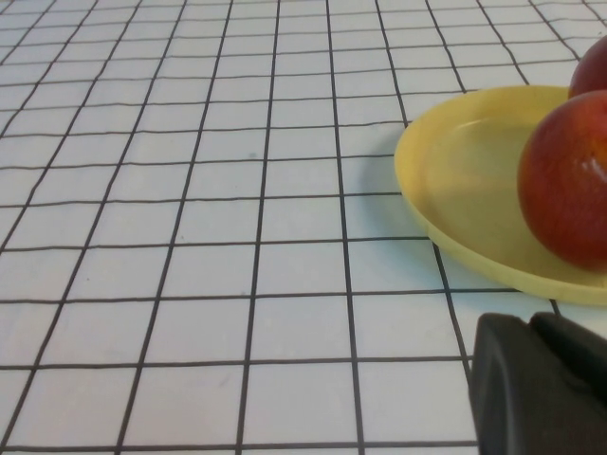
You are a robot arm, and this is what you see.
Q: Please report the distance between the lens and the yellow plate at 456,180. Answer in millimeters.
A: 337 millimeters
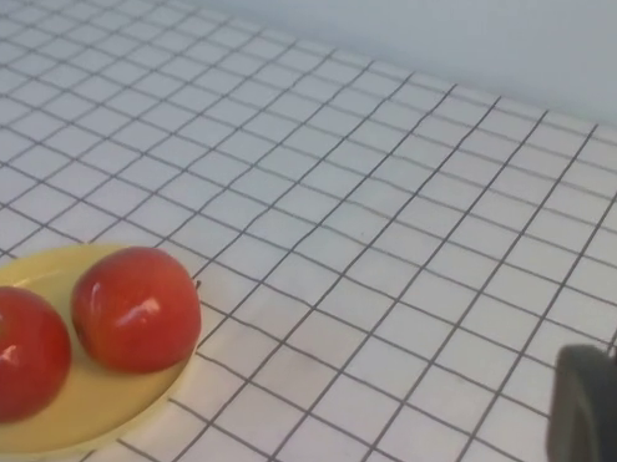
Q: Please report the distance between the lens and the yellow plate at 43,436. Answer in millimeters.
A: 438 millimeters
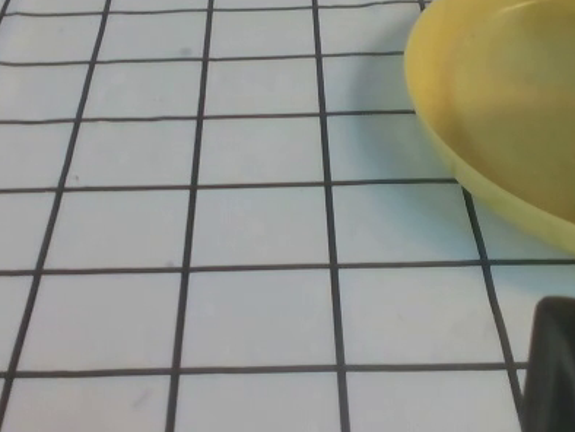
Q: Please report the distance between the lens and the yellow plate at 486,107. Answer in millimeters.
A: 332 millimeters
